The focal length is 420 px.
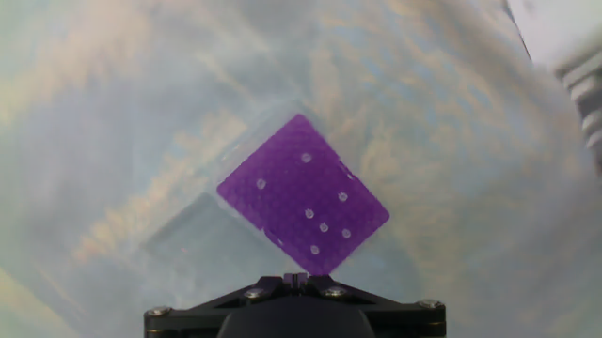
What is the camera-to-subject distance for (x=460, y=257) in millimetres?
436

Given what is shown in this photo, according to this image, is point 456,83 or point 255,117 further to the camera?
point 456,83

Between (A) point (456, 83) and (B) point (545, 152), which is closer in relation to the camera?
(A) point (456, 83)

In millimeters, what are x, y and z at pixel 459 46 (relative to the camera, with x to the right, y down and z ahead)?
(128, -98, 351)

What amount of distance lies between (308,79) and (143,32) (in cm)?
12.1

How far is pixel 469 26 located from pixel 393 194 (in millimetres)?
154

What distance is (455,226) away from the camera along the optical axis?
1.381 ft

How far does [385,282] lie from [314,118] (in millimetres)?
185

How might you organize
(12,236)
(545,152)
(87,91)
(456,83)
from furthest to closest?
(545,152) → (456,83) → (12,236) → (87,91)

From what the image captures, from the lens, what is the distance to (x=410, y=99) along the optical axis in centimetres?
35.9

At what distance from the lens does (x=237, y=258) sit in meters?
0.37

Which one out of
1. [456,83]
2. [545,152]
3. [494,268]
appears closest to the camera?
[456,83]

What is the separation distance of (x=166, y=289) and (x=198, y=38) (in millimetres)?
207

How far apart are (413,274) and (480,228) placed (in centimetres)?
8.2

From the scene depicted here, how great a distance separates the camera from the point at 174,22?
0.29 meters

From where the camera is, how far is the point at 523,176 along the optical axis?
424mm

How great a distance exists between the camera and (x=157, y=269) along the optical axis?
1.149 feet

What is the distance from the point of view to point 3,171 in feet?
0.96

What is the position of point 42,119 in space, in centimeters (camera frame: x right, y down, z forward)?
(-17.7, -3.1, 28.9)

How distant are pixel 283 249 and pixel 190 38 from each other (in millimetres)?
167

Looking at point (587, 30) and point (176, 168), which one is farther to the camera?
point (587, 30)

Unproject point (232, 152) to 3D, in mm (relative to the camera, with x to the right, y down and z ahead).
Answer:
(-56, -10, 333)

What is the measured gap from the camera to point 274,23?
0.31 metres
